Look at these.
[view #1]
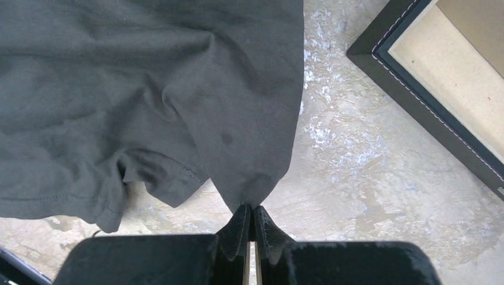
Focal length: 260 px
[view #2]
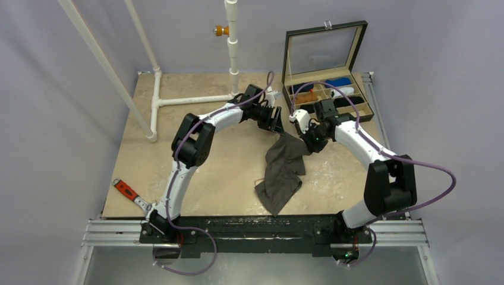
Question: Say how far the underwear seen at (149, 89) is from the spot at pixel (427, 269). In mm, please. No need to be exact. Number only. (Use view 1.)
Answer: 190

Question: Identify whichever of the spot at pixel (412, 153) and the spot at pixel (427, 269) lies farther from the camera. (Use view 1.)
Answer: spot at pixel (412, 153)

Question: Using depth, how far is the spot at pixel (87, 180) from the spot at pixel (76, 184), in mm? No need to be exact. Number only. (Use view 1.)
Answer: 10

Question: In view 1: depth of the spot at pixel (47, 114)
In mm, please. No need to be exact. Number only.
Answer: 187

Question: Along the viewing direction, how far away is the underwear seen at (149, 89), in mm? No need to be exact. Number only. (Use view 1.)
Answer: 184

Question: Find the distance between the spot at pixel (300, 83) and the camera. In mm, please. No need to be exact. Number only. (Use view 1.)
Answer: 175

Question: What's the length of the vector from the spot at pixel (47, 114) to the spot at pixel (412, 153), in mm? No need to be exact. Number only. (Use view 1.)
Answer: 288

